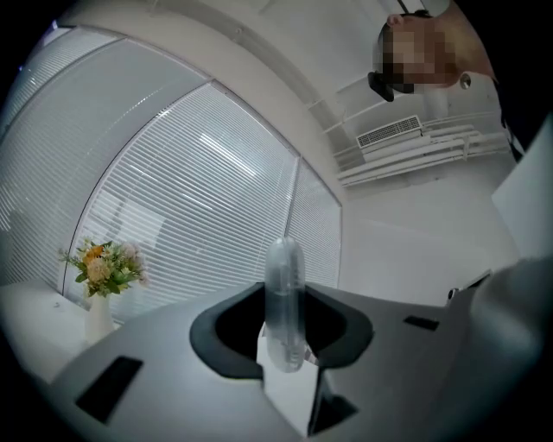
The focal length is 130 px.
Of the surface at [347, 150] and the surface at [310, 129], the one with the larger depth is the surface at [347, 150].
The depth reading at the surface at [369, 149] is 137 centimeters.
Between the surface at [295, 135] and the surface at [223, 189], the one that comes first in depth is the surface at [223, 189].
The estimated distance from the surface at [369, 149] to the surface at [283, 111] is 118 centimeters.
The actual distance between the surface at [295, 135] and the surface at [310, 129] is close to 48 centimeters.
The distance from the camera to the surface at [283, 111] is 111 centimeters.
